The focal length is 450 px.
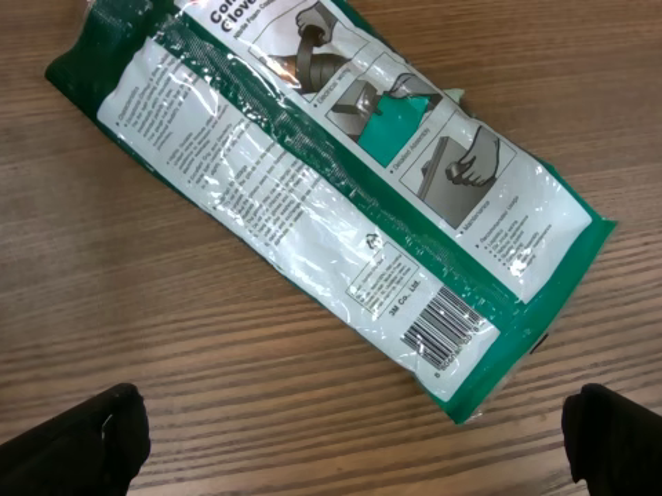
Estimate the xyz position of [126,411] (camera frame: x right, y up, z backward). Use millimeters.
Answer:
(-40, -32, -91)

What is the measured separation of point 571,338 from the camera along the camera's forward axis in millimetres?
267

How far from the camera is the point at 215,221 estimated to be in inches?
10.09

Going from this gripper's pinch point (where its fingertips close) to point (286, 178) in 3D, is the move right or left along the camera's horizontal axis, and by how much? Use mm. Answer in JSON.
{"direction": "left", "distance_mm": 27}

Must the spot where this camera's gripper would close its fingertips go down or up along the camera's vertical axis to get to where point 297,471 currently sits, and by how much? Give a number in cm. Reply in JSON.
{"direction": "down", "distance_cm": 9.2}

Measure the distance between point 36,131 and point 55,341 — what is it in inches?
4.48

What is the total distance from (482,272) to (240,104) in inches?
5.75

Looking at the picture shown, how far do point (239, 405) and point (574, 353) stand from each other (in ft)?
0.667

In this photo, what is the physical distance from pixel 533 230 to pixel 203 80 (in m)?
0.181

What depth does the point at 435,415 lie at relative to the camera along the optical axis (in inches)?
10.17

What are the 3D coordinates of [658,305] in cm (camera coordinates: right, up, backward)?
(21.1, -3.7, -27.2)

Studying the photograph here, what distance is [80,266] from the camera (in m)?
0.250

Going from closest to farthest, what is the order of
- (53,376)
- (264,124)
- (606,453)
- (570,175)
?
(606,453) → (264,124) → (53,376) → (570,175)

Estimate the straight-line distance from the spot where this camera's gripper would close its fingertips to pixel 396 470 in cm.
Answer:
18.9

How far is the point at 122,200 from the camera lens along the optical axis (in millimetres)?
254

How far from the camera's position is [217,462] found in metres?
0.249

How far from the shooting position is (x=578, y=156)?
10.78 inches

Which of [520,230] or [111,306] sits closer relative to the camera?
[520,230]

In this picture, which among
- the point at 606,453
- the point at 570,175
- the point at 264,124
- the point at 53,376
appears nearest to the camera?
the point at 606,453

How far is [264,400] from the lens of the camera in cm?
25.2

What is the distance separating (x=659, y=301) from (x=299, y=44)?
0.269 m

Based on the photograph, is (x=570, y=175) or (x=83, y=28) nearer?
(x=83, y=28)

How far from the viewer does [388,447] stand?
0.255 m

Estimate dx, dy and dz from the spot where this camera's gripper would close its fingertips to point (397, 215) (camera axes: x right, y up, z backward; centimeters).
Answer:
(2.7, 5.0, -12.5)

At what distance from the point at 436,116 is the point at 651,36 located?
7.53 inches

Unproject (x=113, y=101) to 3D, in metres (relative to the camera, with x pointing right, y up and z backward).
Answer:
(-0.109, 0.074, -0.233)
